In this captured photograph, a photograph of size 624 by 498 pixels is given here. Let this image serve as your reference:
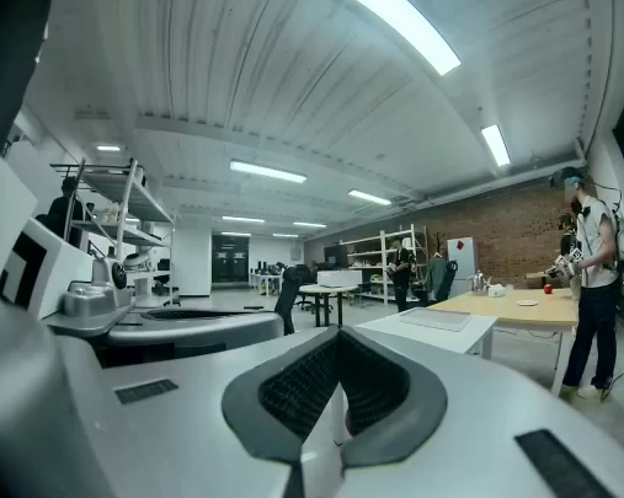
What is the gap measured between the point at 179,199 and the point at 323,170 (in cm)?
415.5

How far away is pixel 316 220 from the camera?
656.1 centimetres

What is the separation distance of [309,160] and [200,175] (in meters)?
2.315

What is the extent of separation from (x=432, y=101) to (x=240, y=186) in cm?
392.1

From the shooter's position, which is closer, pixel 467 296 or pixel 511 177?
pixel 467 296

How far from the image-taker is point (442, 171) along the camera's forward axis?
2.989 m

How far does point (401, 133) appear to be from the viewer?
2.091 metres

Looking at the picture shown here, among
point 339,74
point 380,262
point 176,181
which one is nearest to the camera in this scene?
point 339,74

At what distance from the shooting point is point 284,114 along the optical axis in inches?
75.75

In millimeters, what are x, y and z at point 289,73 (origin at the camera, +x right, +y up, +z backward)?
(-269, 1631, -1340)

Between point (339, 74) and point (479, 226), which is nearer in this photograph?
point (339, 74)

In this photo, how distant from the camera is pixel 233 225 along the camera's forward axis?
6.741 meters

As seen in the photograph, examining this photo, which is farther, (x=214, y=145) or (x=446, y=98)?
(x=214, y=145)

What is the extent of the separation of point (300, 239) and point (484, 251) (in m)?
6.163

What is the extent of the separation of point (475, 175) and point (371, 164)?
2457mm

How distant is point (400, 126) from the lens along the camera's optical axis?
6.401 feet

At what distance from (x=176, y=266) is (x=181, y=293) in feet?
3.111

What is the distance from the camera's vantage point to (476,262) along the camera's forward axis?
285.9 centimetres

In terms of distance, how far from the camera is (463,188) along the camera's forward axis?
3305 mm

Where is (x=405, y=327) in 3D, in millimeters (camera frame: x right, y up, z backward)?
(492, -435, -888)

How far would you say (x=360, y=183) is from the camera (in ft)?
12.586

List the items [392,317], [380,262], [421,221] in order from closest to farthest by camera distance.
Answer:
[392,317] → [421,221] → [380,262]

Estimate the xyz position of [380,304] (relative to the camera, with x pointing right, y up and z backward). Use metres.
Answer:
(1.780, -1.486, -4.594)
